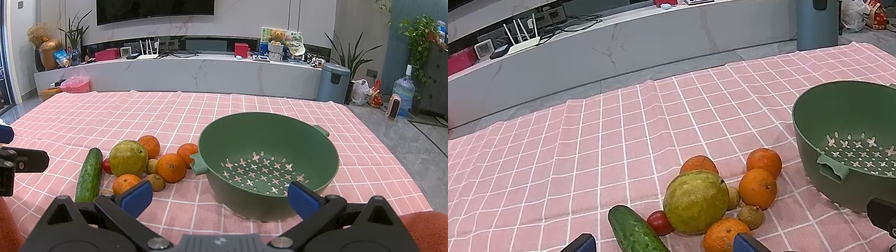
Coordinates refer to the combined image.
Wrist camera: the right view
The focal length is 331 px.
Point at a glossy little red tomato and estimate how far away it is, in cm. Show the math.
Location: (661, 223)
Edges: (652, 212), (665, 235)
Size in the image = √((665 - 652)² + (235 - 212)²) = 26 px
True size ≈ 2.8 cm
Distance = focal length · true size / size in the image = 331 · 2.8 / 26 = 35.6 cm
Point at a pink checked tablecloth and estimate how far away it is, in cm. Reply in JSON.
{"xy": [556, 150], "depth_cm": 54.3}
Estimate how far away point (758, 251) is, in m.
0.113
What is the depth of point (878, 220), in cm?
17.4
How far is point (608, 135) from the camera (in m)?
0.547
